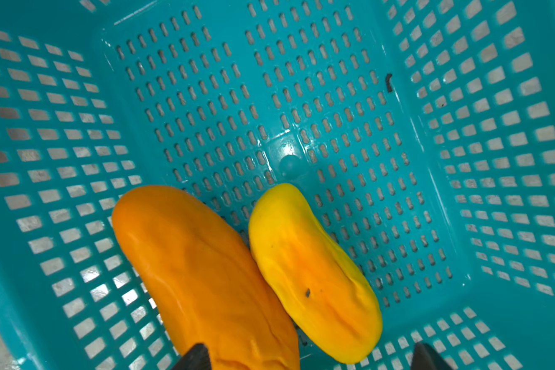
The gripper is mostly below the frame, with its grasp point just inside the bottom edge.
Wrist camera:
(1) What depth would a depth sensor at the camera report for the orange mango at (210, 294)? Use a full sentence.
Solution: The orange mango at (210, 294) lies at roughly 6.2 in from the camera.
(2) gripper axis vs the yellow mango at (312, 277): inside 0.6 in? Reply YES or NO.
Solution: NO
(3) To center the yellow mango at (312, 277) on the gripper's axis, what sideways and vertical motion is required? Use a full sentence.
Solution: To line the gripper up with the yellow mango at (312, 277) in its own frame, it should move 0.1 in to the left and 1.3 in down.
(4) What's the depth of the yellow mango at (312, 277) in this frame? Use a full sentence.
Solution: Measured from the camera, the yellow mango at (312, 277) is 7.0 in away.
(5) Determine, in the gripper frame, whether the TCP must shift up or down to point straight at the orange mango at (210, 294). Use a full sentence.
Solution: In the gripper's frame, the vertical direction toward the orange mango at (210, 294) is down.
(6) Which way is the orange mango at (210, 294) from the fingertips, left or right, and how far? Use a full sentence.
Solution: The side-to-side move that centers the gripper on the orange mango at (210, 294) is 2.3 in to the left.
